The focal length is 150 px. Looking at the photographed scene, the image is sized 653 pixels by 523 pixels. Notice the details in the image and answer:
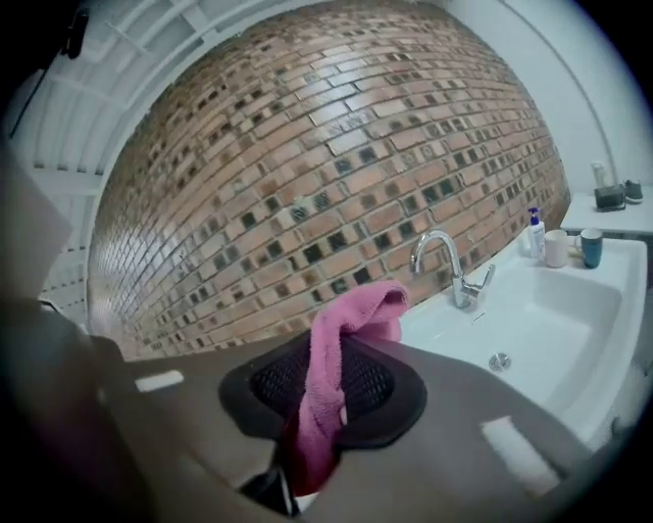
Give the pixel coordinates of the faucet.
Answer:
(461, 292)

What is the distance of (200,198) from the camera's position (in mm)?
430

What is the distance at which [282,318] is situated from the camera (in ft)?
1.558

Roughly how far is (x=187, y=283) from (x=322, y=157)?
2.208 ft

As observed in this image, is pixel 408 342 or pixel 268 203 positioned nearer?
pixel 408 342

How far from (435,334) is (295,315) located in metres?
0.411

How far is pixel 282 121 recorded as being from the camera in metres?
0.373

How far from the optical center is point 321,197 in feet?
1.335

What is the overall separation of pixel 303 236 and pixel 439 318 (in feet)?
1.489

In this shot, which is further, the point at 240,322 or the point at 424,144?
the point at 240,322

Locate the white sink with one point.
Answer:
(556,307)

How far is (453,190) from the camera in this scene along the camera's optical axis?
374 millimetres

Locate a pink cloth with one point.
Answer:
(330,382)

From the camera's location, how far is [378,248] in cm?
41.9

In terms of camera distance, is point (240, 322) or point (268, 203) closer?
point (268, 203)

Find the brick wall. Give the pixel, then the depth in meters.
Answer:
(306, 153), 0.389 meters

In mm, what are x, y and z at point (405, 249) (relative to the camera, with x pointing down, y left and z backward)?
(-25, -225, -414)

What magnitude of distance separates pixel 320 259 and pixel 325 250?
30 mm

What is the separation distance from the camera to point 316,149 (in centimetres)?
38.5

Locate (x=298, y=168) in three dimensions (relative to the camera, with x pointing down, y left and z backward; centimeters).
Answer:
(-25.5, 8.1, -39.6)

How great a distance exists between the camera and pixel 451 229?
394mm
